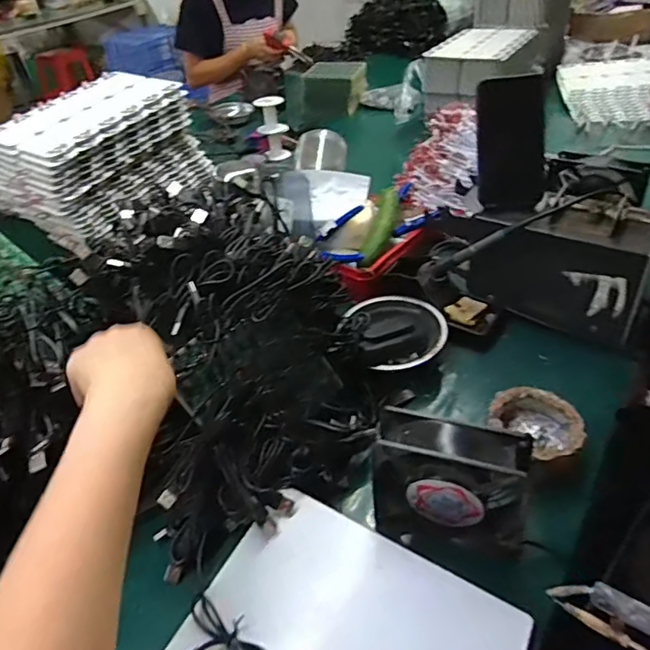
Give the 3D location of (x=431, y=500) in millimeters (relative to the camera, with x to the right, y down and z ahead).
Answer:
(85, 140, 454)

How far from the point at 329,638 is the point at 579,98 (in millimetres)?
1368

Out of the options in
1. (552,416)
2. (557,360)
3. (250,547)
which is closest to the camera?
(250,547)

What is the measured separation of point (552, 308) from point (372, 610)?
413mm

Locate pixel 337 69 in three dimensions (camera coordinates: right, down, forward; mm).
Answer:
(30, -683, 1319)

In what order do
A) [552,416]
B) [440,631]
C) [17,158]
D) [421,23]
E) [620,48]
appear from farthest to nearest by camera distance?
1. [421,23]
2. [620,48]
3. [17,158]
4. [552,416]
5. [440,631]

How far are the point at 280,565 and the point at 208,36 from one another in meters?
1.759

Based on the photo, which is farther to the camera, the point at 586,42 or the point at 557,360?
the point at 586,42

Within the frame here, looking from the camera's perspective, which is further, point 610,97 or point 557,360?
point 610,97

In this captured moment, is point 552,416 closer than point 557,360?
Yes

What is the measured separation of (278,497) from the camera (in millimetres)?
477

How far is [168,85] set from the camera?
2.821 ft

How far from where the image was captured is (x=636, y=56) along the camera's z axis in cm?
145.2

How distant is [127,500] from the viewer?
0.307 metres

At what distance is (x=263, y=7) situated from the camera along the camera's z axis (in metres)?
1.711

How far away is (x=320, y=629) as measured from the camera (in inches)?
16.22

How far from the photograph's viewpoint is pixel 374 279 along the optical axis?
69.4 centimetres

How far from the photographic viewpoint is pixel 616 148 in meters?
1.127

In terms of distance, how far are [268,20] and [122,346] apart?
68.85 inches

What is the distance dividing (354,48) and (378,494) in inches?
70.08

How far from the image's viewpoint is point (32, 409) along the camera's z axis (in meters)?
0.422

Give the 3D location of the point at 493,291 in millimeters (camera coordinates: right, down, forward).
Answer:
(214, -49, 691)

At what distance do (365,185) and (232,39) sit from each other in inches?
48.61
